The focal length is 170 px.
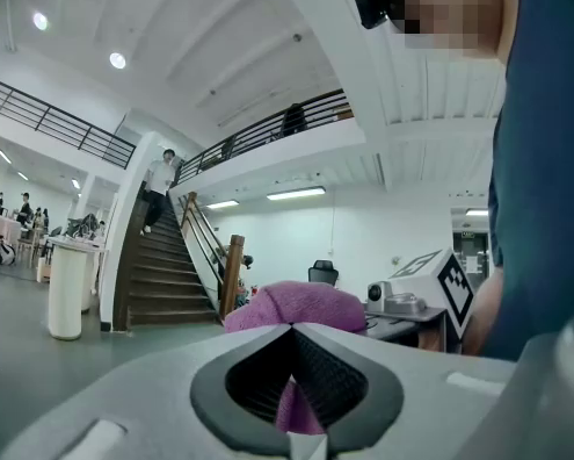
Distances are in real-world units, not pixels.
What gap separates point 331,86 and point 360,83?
4.024 metres

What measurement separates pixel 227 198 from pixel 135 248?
3342mm

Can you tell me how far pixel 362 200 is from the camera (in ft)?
9.401

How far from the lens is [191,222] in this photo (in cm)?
363.7

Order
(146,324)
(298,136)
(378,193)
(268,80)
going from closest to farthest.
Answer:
1. (146,324)
2. (298,136)
3. (378,193)
4. (268,80)

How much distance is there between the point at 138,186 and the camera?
4.713ft

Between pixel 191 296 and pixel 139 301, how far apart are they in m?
0.715

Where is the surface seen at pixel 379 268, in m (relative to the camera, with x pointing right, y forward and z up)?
(1.399, 2.401, -0.582)

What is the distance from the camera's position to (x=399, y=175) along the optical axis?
247.7 centimetres

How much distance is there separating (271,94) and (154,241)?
16.704 ft

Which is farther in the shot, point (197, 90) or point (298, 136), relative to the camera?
point (197, 90)

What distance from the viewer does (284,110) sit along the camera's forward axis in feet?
9.660

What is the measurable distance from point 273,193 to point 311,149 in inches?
50.31

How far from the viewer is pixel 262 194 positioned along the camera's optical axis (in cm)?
407.7

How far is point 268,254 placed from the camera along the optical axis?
3.689 m

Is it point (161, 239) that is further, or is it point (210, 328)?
point (161, 239)

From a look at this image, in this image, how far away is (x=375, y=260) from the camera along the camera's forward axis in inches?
97.56

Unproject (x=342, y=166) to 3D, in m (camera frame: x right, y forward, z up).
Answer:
(0.865, 2.599, 1.002)

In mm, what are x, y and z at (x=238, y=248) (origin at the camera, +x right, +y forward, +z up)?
(-701, 2466, -255)

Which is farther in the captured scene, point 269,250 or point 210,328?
point 269,250

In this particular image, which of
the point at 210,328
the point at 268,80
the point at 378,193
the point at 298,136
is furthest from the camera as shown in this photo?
the point at 268,80

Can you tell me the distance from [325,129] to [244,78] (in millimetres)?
4146

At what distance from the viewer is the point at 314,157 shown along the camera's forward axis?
2.186 meters
